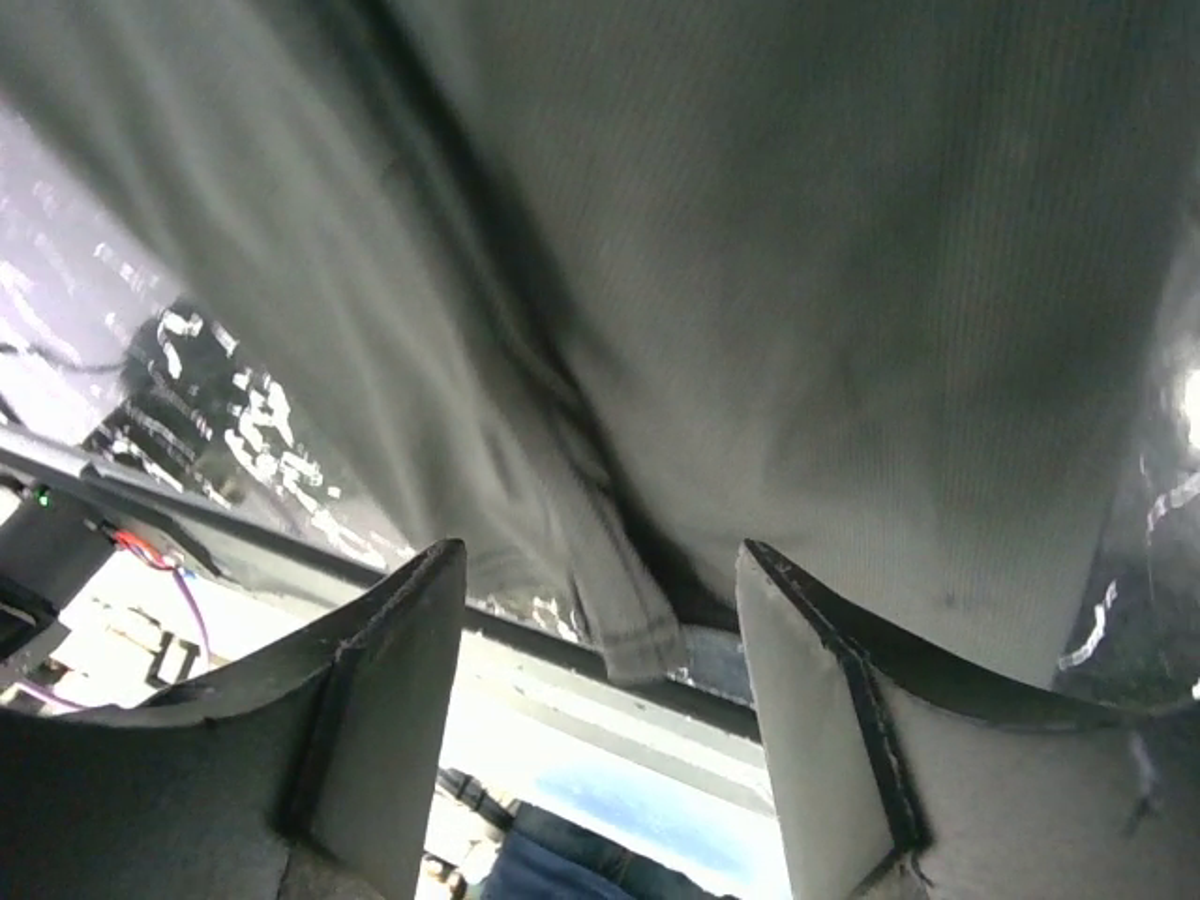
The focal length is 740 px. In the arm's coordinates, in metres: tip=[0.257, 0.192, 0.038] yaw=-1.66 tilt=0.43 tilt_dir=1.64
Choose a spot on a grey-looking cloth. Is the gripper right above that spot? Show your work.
Grey-looking cloth: pixel (844, 291)
Going straight down, the gripper lands at: (659, 436)
Error right in the picture ~ 0.029 m
Error up in the picture ~ 0.054 m
Picture right, in the arm's axes = (cos(yaw), sin(yaw)) = (cos(-1.66), sin(-1.66)) = (-0.089, -0.996)
Picture up, in the arm's axes = (-sin(yaw), cos(yaw)) = (0.996, -0.089)
Move = error right * picture right + error up * picture up = 0.029 * (-0.089, -0.996) + 0.054 * (0.996, -0.089) = (0.051, -0.034) m
New position = tip + move = (0.257, 0.192) + (0.051, -0.034) = (0.308, 0.158) m
Length of the move = sqrt(0.051**2 + (-0.034)**2) = 0.061 m
Lined up (within 0.02 m)? 0.061 >= 0.02, so no
